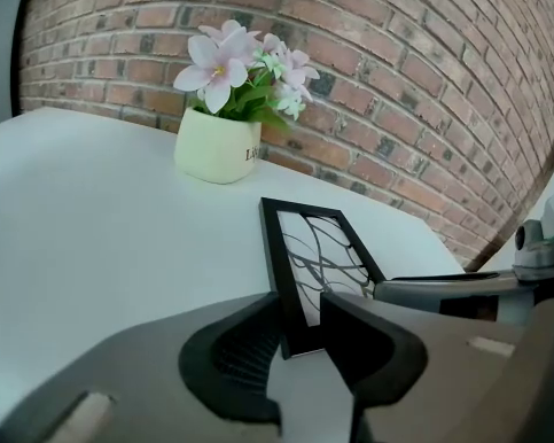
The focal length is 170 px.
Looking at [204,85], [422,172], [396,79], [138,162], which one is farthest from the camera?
[422,172]

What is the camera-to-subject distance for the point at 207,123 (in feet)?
0.549

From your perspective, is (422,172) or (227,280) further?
(422,172)

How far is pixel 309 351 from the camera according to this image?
0.318ft

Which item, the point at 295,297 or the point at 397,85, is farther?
the point at 397,85

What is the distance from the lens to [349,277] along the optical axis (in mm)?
144

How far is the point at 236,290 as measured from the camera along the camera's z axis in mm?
117

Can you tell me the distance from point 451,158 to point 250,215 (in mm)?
483

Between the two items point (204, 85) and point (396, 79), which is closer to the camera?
point (204, 85)

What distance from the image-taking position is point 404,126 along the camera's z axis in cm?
26.6

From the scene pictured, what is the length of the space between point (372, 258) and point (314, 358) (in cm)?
11.5

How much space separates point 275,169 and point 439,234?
22.54 inches

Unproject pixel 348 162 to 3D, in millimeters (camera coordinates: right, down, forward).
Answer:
(148, -124, 331)

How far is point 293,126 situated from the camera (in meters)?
0.299

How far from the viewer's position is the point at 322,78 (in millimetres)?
239

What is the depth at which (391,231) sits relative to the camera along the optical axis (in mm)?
260

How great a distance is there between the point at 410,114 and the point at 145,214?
1.475 feet

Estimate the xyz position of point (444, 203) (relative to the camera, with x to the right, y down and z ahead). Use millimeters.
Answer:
(473, -44, 361)

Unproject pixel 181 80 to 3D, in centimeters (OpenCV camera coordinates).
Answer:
(-8.4, -11.6, 11.2)

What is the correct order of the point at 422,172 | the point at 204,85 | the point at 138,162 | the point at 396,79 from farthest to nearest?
the point at 422,172 > the point at 396,79 > the point at 138,162 > the point at 204,85

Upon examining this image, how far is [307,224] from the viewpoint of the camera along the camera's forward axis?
186mm

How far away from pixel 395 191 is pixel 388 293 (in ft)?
1.125

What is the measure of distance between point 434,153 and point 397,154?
4.03 inches
